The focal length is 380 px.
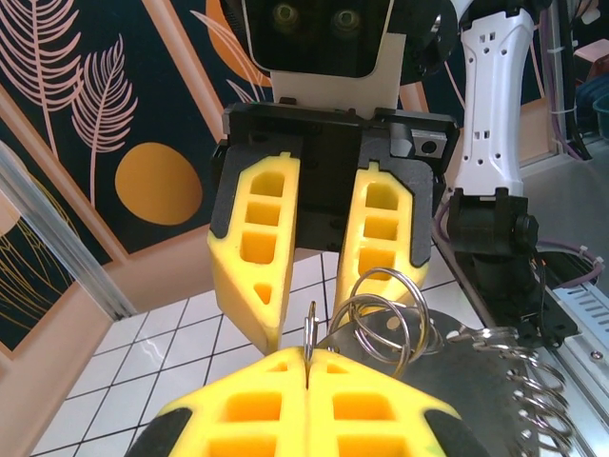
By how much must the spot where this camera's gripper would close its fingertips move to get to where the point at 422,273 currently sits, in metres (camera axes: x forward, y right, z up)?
(0.021, 0.035, 0.021)

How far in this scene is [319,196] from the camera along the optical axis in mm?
167

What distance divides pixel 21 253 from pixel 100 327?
229 millimetres

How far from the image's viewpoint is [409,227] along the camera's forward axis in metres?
0.121

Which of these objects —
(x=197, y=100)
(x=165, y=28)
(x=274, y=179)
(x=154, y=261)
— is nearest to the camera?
(x=274, y=179)

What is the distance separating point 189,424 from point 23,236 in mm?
872

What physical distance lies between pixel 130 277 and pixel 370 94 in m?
0.857

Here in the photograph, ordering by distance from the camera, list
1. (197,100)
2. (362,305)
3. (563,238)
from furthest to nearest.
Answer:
(197,100) → (563,238) → (362,305)

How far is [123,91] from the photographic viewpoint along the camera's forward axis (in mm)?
680

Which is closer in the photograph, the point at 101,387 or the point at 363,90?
the point at 363,90

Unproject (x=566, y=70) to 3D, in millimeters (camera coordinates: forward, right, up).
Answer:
(625, 443, 268)

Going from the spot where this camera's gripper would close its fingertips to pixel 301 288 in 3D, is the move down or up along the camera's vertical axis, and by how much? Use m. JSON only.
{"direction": "down", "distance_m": 0.068}

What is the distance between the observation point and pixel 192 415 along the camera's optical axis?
0.062 metres

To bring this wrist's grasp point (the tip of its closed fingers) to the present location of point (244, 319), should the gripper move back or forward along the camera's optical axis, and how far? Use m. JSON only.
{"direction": "forward", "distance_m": 0.022}

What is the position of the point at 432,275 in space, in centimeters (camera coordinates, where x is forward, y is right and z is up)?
(56.9, 19.7, -6.8)

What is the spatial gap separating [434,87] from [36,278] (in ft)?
2.752

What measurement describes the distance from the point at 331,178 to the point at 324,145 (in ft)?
0.052

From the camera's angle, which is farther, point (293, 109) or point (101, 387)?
point (101, 387)

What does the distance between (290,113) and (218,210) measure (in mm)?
51

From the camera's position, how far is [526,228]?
1.296 ft

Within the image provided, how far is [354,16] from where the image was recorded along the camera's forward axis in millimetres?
114

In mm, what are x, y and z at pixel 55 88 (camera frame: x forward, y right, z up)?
(675, -447, 258)

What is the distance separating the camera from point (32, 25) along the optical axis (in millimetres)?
626

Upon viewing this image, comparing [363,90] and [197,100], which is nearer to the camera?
[363,90]

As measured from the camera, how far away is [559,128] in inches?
26.56

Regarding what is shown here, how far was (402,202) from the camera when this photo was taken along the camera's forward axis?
12.6 centimetres

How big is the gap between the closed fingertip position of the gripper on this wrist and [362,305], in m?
0.024
